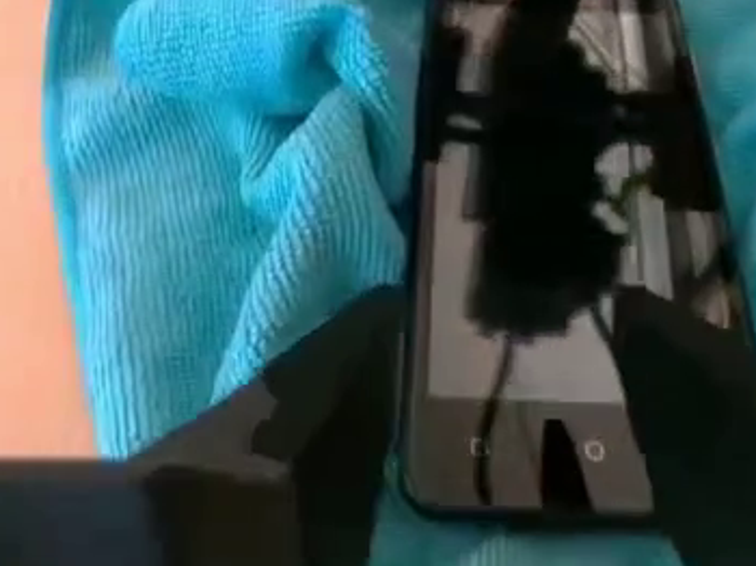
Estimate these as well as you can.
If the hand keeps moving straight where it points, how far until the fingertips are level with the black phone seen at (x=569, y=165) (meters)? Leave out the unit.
0.063
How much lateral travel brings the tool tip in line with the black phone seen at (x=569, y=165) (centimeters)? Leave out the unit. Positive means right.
1.9
